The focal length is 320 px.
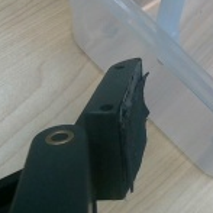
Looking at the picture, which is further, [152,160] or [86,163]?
[152,160]

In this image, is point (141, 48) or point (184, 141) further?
point (184, 141)

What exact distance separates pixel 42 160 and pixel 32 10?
201mm

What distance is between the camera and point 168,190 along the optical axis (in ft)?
0.705

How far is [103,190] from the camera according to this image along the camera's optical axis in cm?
8.8

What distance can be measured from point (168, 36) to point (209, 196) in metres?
0.134

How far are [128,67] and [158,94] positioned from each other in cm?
8.9

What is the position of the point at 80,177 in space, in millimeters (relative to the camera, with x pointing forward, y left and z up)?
(67, 5, -14)

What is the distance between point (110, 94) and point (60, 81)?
150mm

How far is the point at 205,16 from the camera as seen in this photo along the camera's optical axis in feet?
0.843

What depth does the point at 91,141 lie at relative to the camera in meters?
0.084

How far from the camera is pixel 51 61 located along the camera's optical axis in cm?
24.0

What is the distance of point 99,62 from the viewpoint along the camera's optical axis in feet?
0.763

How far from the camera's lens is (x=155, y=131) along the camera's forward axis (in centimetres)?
22.7

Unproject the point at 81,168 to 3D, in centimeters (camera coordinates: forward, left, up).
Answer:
(6.9, 0.5, -1.3)

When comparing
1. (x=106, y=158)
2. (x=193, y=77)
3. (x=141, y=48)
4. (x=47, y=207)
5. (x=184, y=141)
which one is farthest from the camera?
(x=184, y=141)

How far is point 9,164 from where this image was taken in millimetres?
219

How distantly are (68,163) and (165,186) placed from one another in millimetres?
158

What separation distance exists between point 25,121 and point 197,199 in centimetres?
12.7

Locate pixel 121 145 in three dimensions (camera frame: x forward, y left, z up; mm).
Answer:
(83, -4, -10)

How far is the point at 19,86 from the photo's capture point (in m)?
0.234

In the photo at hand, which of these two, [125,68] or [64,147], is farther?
[125,68]

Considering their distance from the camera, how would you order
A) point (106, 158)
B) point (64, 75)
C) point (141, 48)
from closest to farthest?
point (106, 158) → point (141, 48) → point (64, 75)
